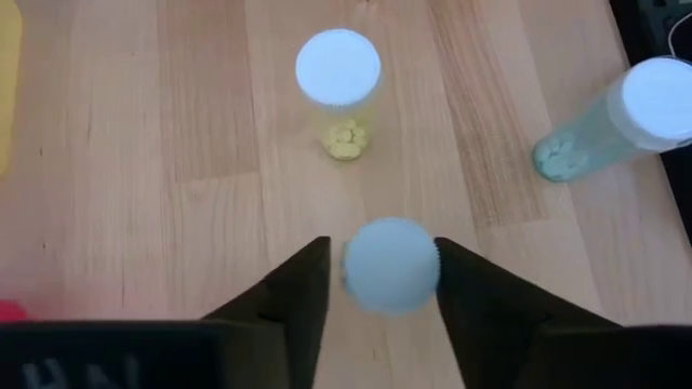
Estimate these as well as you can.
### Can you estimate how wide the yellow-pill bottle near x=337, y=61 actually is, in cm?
Roughly 2.1 cm.

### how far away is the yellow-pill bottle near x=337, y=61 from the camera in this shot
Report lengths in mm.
Maybe 108 mm.

